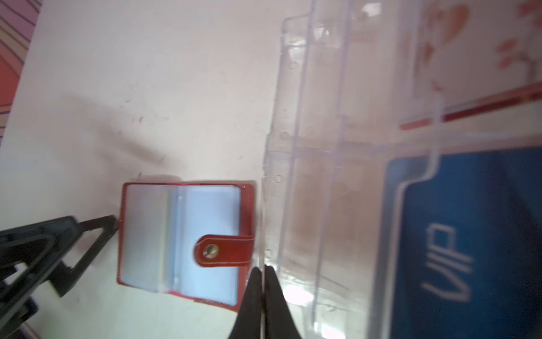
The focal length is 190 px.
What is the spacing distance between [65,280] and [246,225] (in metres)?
0.199

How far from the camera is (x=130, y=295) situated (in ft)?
0.670

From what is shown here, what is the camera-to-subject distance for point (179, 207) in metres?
0.188

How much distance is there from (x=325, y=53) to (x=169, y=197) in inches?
7.58

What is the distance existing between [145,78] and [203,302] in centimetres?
23.9

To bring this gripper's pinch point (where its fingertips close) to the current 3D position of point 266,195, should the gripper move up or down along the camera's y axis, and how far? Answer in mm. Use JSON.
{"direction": "up", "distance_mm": 28}

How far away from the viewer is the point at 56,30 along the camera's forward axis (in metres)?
0.304

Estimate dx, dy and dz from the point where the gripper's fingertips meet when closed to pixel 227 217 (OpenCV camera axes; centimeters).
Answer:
(-2.8, -0.9, 7.9)

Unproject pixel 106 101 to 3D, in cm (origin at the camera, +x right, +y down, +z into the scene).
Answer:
(-19.9, -8.2, 24.6)

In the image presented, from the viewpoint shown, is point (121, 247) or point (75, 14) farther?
point (75, 14)

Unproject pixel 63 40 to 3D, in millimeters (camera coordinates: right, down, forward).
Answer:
(-306, -188, 294)

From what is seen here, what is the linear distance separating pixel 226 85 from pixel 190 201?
0.375 feet

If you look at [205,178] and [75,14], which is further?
[75,14]

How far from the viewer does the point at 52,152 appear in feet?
0.896

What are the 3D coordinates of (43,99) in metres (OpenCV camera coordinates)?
(-0.338, -0.103, 0.295)

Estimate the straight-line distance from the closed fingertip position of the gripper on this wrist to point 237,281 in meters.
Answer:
0.083

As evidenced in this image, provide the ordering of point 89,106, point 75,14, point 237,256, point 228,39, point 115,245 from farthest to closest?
point 75,14 > point 89,106 > point 115,245 > point 228,39 > point 237,256

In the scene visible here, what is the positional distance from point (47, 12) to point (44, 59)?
0.083m

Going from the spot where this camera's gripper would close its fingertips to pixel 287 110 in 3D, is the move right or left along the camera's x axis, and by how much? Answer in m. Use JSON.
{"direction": "right", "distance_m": 0.025}

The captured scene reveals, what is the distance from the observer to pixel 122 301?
20.7 centimetres

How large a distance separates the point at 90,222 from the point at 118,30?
23.3cm

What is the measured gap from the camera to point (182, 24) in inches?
8.59

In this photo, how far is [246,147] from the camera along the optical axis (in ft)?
0.583

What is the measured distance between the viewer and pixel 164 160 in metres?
0.206

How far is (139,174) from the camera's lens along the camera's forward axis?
21.6cm

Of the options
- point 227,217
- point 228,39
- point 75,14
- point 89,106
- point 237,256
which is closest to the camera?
point 237,256
